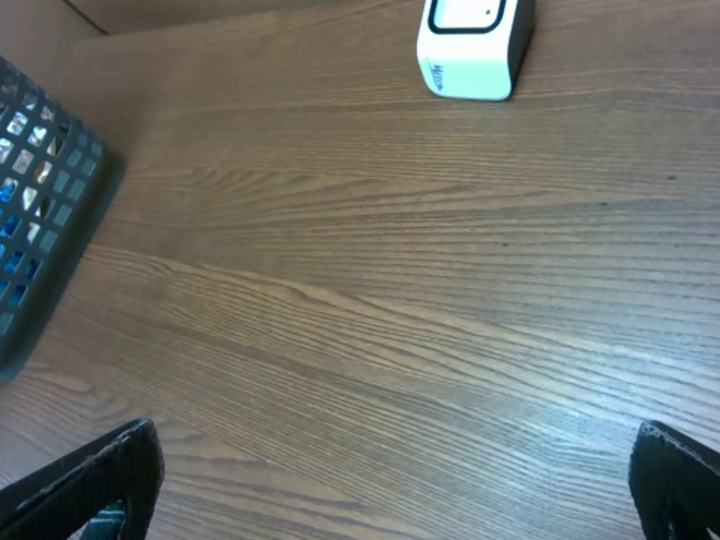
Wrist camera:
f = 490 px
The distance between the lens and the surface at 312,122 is 57 cm.
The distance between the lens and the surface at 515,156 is 43 cm.
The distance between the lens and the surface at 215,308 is 53 cm.
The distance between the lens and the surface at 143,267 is 61 cm.
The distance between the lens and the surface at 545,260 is 38 cm.
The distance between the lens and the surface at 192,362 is 52 cm.
